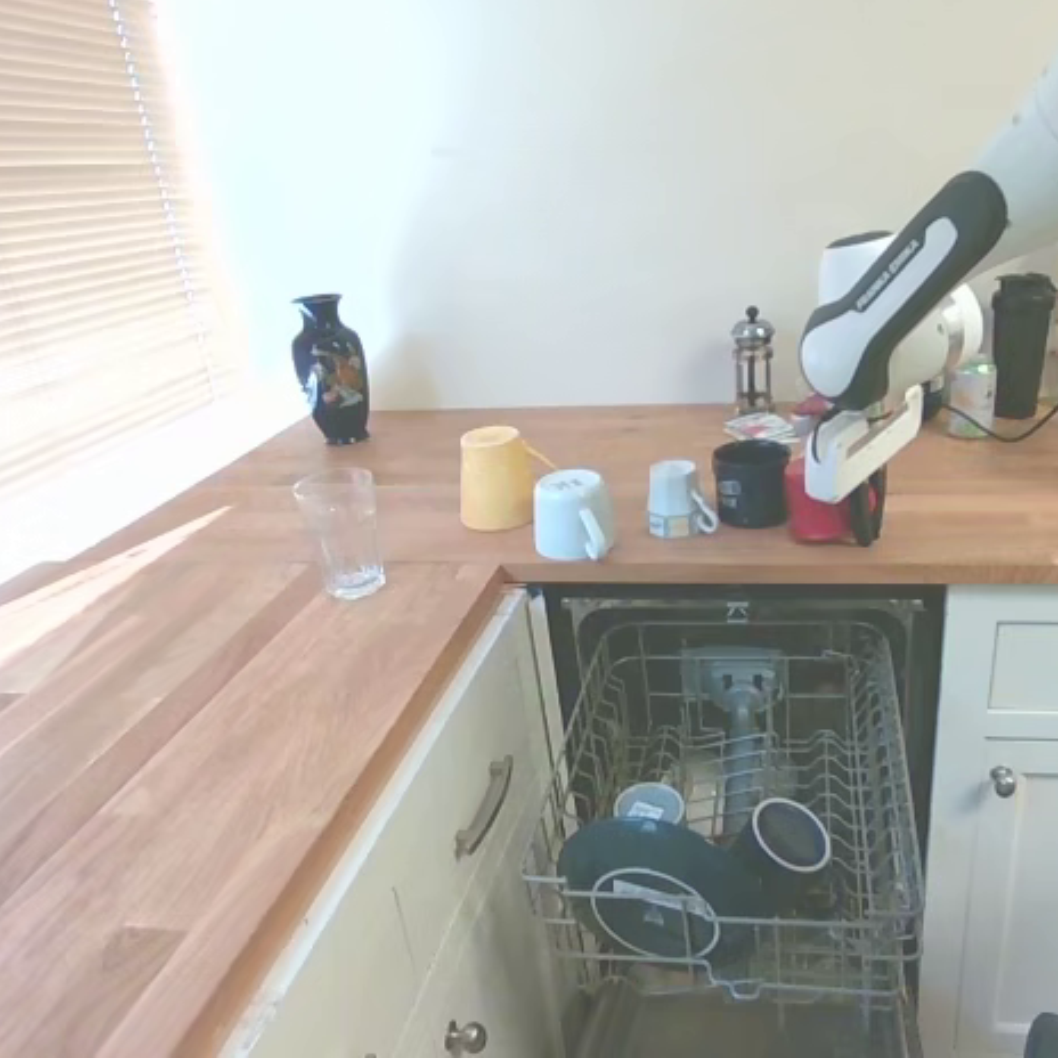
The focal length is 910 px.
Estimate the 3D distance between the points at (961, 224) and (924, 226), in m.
0.033
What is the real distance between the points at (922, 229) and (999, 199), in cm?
6.1
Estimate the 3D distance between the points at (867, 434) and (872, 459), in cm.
3.1
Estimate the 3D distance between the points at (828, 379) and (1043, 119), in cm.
26.4
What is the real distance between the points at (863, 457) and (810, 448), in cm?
8.0
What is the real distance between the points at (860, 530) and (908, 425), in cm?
13.1
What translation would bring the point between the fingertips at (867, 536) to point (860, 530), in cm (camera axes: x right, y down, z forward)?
-1.2, -0.8, -1.6
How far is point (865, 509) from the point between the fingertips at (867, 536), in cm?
5.4
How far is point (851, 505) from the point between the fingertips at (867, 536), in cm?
5.5
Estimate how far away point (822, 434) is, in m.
0.924
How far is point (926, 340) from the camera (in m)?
0.808
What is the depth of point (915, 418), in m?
1.044
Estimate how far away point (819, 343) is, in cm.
80.4
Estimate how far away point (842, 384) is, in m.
0.800
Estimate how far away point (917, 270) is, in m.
0.706
